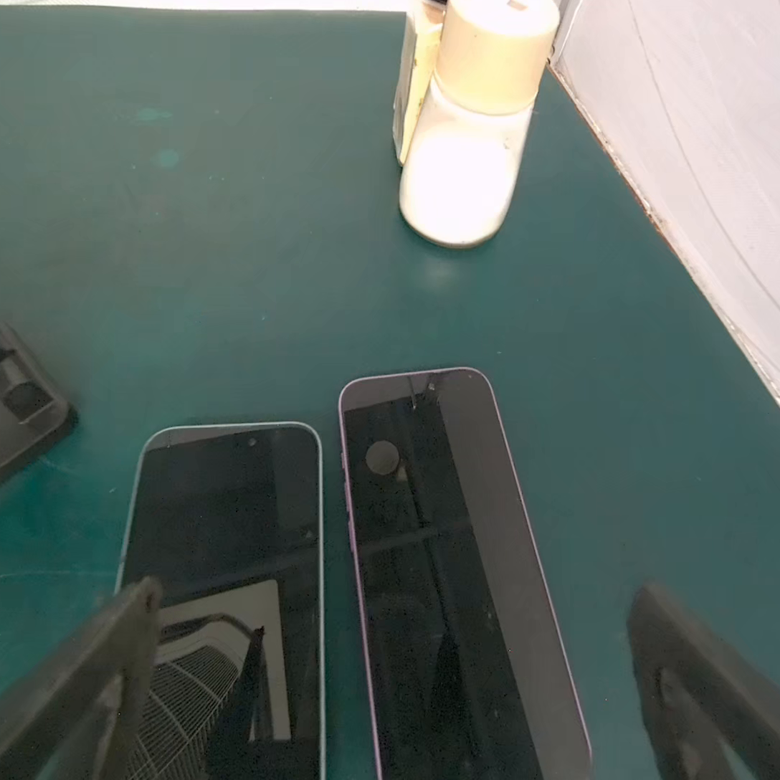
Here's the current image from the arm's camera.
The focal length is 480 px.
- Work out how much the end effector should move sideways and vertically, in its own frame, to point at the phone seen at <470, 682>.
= 1.1 inches right, 3.4 inches down.
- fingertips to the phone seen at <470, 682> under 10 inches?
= Yes.
